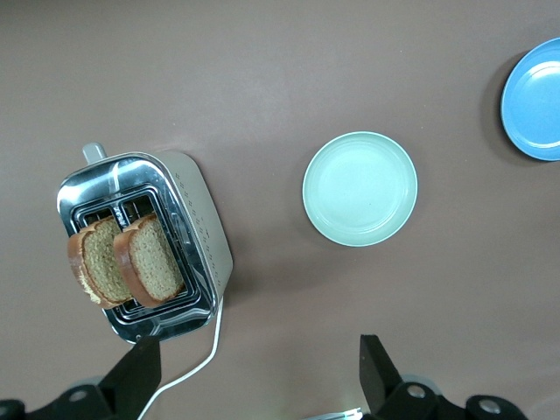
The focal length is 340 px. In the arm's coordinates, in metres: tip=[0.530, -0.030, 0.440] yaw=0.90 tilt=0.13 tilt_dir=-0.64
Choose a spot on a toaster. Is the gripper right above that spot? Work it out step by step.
Toaster: pixel (127, 187)
Spot straight below the gripper: (275, 195)
Error right in the picture ~ -0.177 m
Error up in the picture ~ 0.042 m
Picture right, in the arm's axes = (cos(yaw), sin(yaw)) = (cos(0.90), sin(0.90)) = (0.622, 0.783)
Picture up, in the arm's axes = (-sin(yaw), cos(yaw)) = (-0.783, 0.622)
Move = error right * picture right + error up * picture up = -0.177 * (0.622, 0.783) + 0.042 * (-0.783, 0.622) = (-0.143, -0.112) m
Target = tip + move = (0.530, -0.030) + (-0.143, -0.112) = (0.387, -0.142) m
Length of the move = sqrt((-0.143)**2 + (-0.112)**2) = 0.182 m
Lined up (within 0.02 m)? 0.182 >= 0.02, so no
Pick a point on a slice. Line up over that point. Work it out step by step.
Slice: pixel (146, 262)
Spot straight below the gripper: (275, 195)
Error right in the picture ~ -0.153 m
Error up in the picture ~ -0.046 m
Picture right, in the arm's axes = (cos(yaw), sin(yaw)) = (cos(0.90), sin(0.90)) = (0.622, 0.783)
Picture up, in the arm's axes = (-sin(yaw), cos(yaw)) = (-0.783, 0.622)
Move = error right * picture right + error up * picture up = -0.153 * (0.622, 0.783) + (-0.046) * (-0.783, 0.622) = (-0.059, -0.148) m
Target = tip + move = (0.530, -0.030) + (-0.059, -0.148) = (0.471, -0.178) m
Length of the move = sqrt((-0.059)**2 + (-0.148)**2) = 0.159 m
Lined up already (within 0.02 m)? 0.159 >= 0.02, so no
